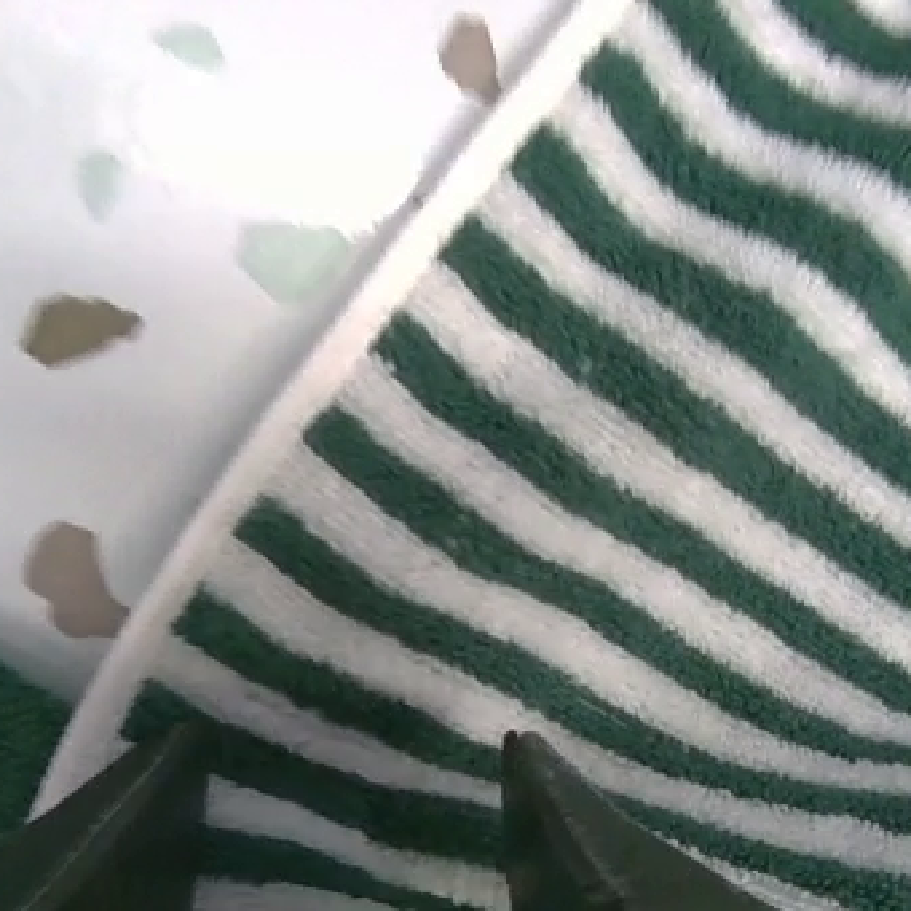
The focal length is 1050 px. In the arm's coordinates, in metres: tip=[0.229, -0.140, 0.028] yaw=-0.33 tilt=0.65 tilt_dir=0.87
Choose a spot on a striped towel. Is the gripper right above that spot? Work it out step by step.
Striped towel: pixel (783, 464)
Where the gripper would land: (324, 715)
Error right in the picture ≈ 0.077 m
Error up in the picture ≈ 0.038 m
Picture right, in the arm's axes = (cos(yaw), sin(yaw)) = (cos(-0.33), sin(-0.33)) = (0.946, -0.324)
Picture up, in the arm's axes = (-sin(yaw), cos(yaw)) = (0.324, 0.946)
Move = error right × picture right + error up × picture up = 0.077 × (0.946, -0.324) + 0.038 × (0.324, 0.946) = (0.085, 0.011) m
Target = tip + move = (0.229, -0.140) + (0.085, 0.011) = (0.314, -0.129) m
Distance to move = √(0.085² + 0.011²) = 0.086 m
Lined up (within 0.02 m)? 0.086 ≥ 0.02, so no
